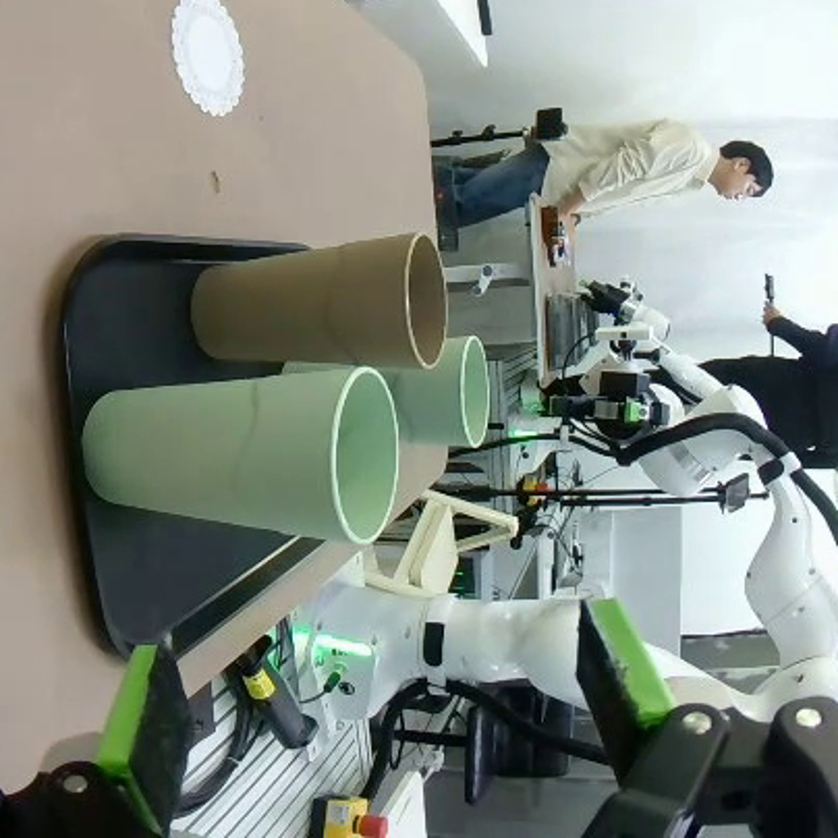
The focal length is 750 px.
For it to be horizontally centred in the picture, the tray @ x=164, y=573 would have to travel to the right.
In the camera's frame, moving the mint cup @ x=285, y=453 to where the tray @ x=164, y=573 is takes 3.9 inches left, 3.9 inches down and 5.5 inches forward.
